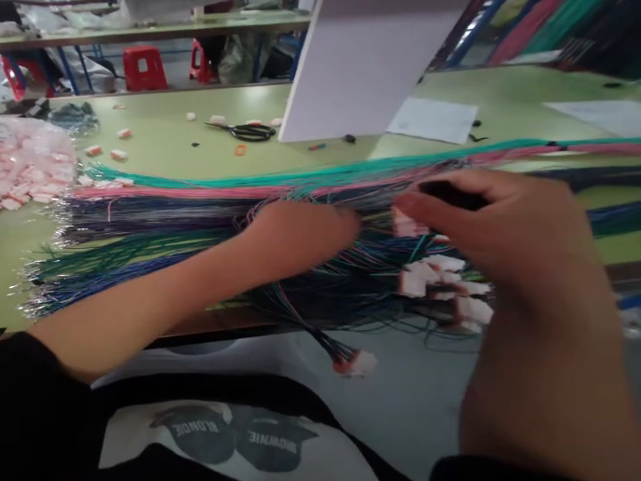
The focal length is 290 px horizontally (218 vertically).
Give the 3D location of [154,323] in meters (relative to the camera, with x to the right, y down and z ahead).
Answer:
(-0.109, 0.079, 0.183)

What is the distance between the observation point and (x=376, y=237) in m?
0.455

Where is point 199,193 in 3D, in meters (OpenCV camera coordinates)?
(-0.180, -0.101, 0.443)

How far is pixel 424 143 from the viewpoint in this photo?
0.747 meters

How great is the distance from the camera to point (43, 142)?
39.5cm

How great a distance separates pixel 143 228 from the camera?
36.5 cm

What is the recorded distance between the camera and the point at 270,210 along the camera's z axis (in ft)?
0.765

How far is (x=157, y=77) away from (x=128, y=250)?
2.891m

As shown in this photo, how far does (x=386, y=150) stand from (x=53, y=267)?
0.665m

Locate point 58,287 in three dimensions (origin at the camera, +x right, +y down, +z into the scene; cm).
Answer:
(-28.6, 7.5, 25.5)

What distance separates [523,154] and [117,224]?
0.756 meters

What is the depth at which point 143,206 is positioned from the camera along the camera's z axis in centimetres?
38.9

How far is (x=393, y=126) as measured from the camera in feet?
2.606

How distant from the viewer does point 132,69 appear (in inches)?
83.21

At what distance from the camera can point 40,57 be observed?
60.93 inches

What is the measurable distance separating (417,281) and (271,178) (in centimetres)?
30.1
